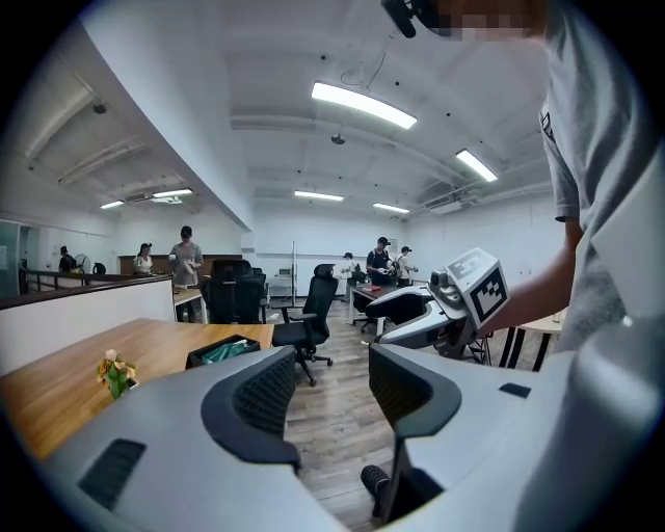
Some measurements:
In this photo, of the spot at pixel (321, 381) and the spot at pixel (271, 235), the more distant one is the spot at pixel (271, 235).
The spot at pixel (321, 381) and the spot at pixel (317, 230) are 4.3 metres apart.
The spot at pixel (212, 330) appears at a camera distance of 0.7 metres.
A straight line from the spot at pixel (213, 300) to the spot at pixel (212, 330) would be 0.5 metres long.
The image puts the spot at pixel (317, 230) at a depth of 4.9 metres.
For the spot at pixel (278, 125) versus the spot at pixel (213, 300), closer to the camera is the spot at pixel (213, 300).
